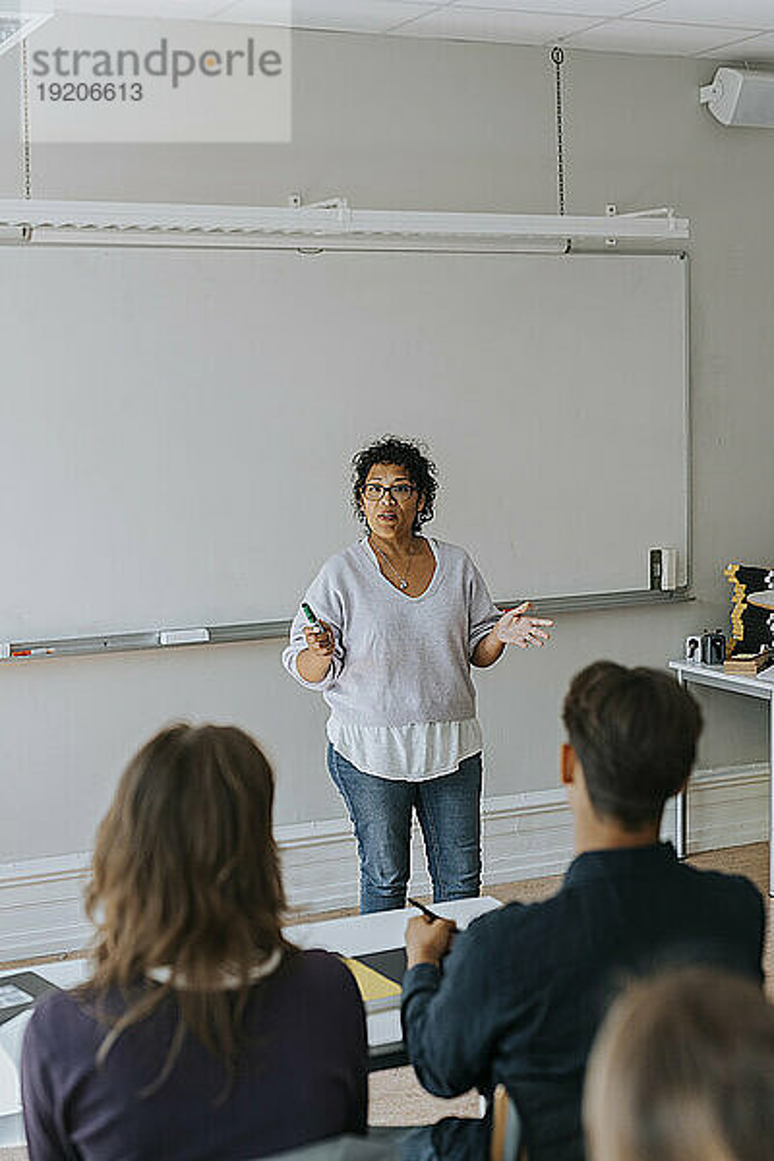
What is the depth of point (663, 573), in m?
5.38
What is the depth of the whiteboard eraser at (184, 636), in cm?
460.4
